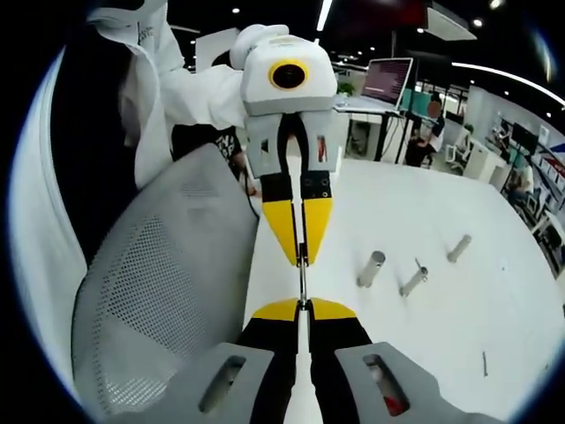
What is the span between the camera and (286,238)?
0.414 ft

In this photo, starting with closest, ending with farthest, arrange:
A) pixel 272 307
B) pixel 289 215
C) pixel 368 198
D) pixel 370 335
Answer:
pixel 272 307
pixel 289 215
pixel 370 335
pixel 368 198

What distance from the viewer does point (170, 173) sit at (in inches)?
7.84

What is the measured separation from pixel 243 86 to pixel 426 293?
356 millimetres

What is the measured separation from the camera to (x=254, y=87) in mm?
112

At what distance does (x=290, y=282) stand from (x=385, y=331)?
0.503 ft

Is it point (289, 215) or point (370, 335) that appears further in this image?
point (370, 335)

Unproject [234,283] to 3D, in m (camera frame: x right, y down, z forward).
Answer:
(-0.090, 0.100, 0.258)

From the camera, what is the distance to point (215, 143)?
2.193 feet

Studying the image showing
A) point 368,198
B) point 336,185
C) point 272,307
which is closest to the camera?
point 272,307

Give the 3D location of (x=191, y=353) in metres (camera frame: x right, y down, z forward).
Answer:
(-0.119, 0.158, 0.147)

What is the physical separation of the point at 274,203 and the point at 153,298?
16.5 centimetres

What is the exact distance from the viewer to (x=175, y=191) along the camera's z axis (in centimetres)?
20.2

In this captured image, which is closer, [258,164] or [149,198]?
[258,164]

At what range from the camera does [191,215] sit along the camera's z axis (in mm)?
220

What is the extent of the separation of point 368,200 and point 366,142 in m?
2.26

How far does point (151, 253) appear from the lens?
0.16m

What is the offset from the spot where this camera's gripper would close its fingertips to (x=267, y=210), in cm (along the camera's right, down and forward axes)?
(-2.2, -6.6, 0.3)

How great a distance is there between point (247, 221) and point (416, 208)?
1.292ft

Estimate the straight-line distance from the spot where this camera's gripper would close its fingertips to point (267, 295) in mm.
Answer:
129

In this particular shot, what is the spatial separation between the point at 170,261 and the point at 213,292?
73 millimetres

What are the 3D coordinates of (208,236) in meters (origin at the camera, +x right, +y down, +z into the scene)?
(-0.119, 0.028, 0.240)

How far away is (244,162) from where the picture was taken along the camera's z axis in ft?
2.95

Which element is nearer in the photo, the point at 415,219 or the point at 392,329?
the point at 392,329

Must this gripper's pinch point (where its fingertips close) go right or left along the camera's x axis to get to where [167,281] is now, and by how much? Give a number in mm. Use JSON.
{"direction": "left", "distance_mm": 145}

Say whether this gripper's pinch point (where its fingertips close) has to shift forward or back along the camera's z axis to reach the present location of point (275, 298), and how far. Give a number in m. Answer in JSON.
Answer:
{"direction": "forward", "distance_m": 0.111}

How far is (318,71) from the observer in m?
0.10
